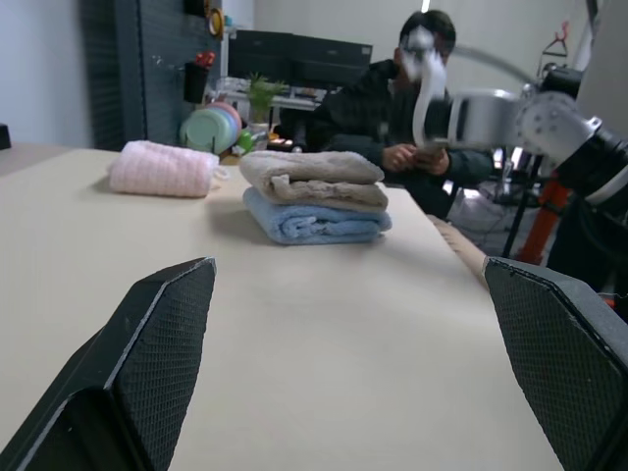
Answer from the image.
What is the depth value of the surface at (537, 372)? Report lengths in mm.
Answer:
77 millimetres.
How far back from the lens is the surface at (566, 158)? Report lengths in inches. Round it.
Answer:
14 inches.
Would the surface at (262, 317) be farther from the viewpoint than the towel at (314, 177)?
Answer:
Nope.
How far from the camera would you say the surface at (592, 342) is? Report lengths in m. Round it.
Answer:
0.06 metres.
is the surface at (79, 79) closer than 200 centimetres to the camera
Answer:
Yep.
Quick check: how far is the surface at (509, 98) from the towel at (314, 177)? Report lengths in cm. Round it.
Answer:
21 centimetres.
